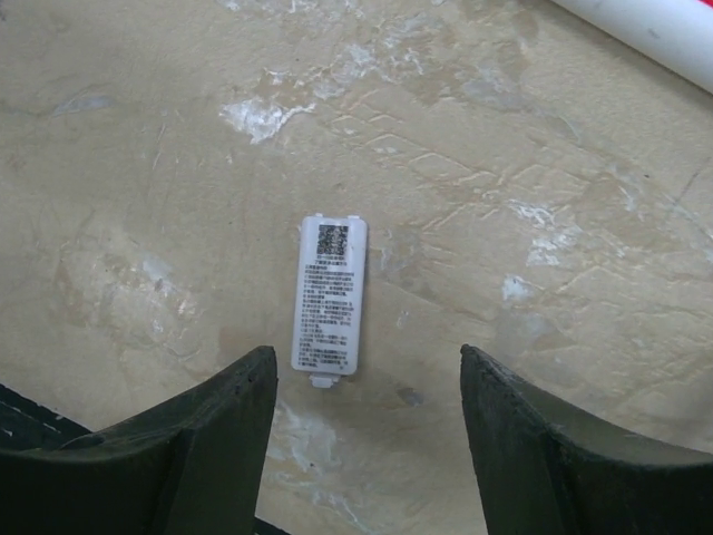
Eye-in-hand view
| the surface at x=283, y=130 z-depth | 7.0 inches |
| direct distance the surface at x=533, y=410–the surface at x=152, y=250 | 6.0 inches |
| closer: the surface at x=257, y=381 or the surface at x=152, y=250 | the surface at x=257, y=381 |
